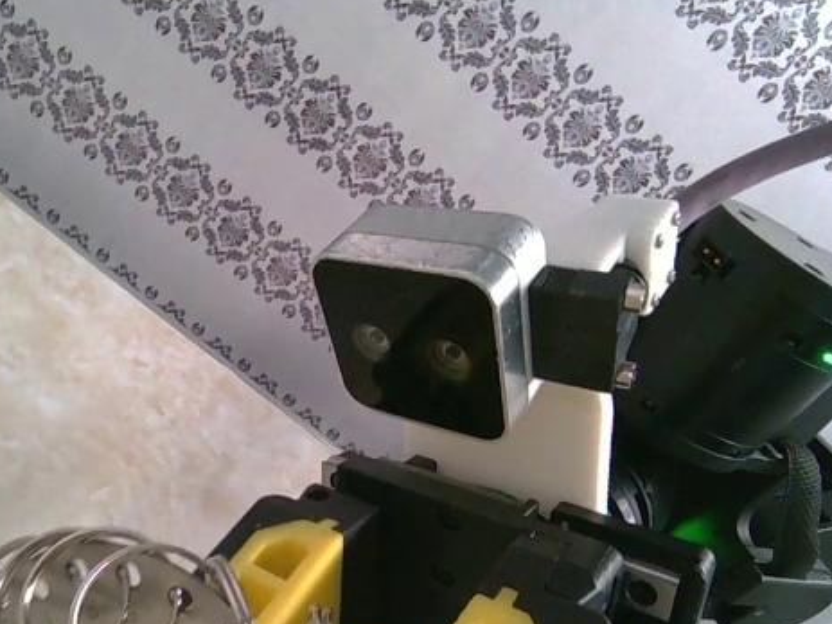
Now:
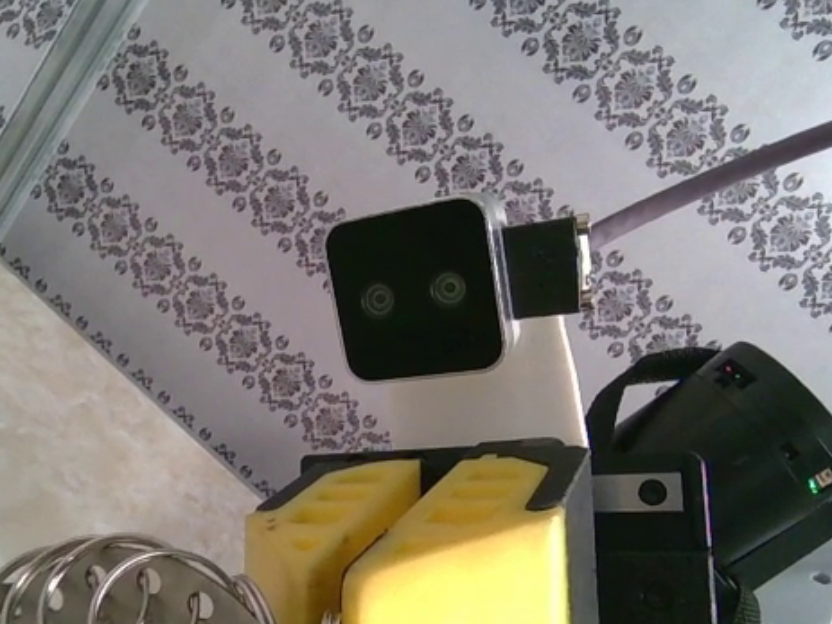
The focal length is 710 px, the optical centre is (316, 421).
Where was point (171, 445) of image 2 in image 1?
[114, 307]
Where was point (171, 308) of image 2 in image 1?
[99, 154]
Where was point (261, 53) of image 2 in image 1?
out of view
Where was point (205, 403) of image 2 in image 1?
[148, 259]
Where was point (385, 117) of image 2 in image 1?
out of view
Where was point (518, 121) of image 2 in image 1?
out of view
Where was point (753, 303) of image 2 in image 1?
[729, 118]
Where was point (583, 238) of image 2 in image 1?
moved
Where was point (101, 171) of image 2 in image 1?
out of view
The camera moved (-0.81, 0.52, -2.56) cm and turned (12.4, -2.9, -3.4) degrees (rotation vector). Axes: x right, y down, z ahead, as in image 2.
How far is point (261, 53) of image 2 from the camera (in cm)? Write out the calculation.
In image 1: out of view, so can't triangulate
Estimated depth ≈ 64.9 cm
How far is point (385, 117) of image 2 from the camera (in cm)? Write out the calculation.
In image 1: out of view, so can't triangulate
Estimated depth ≈ 63.9 cm
